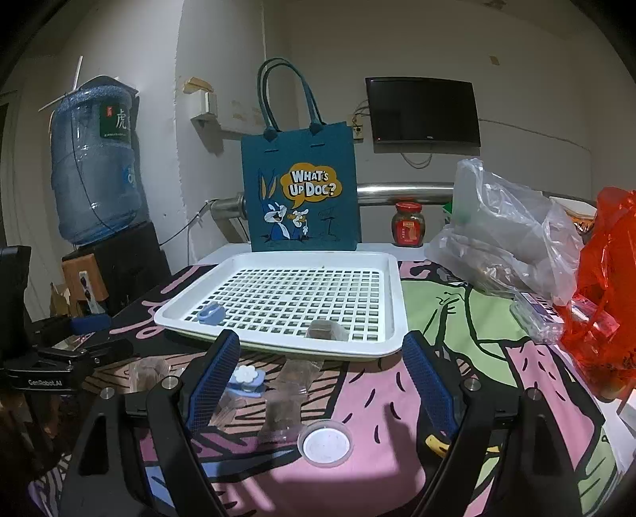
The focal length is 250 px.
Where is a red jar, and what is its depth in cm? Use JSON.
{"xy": [408, 225], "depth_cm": 53.3}
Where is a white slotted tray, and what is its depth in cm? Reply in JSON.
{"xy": [394, 310], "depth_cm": 25.5}
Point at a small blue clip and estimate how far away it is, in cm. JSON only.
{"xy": [210, 311], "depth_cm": 29.6}
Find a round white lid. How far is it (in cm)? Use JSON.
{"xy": [325, 442], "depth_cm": 15.1}
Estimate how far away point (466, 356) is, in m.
0.209
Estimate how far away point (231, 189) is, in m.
0.780
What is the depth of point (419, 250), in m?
0.537
